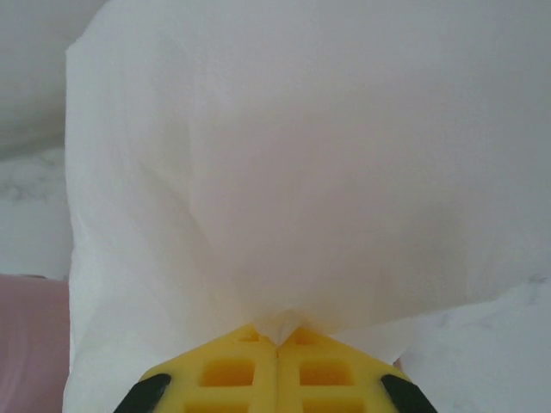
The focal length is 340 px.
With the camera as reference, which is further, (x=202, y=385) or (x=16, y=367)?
(x=16, y=367)

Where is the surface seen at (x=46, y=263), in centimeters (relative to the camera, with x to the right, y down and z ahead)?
(-25.3, 6.0, 37.1)

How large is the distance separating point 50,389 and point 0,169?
32.8 centimetres

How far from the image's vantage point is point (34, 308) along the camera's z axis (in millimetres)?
223

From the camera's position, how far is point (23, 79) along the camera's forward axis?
0.341 metres

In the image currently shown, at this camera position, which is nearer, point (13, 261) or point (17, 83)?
point (17, 83)

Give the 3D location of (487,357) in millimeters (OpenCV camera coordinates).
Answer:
(171, 120, 272)

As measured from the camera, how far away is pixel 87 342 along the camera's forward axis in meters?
0.136

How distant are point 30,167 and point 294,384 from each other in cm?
47.4

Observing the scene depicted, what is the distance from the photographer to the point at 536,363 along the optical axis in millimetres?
265

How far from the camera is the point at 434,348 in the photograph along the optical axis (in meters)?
0.281

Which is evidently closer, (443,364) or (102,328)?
(102,328)

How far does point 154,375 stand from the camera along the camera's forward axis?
64 mm

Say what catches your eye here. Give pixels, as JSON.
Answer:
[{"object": "white napkin", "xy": [284, 172]}]

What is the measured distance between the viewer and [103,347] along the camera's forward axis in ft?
0.435

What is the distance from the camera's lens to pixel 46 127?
417 millimetres

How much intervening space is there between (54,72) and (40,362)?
0.275 metres

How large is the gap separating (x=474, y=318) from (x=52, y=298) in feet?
1.088
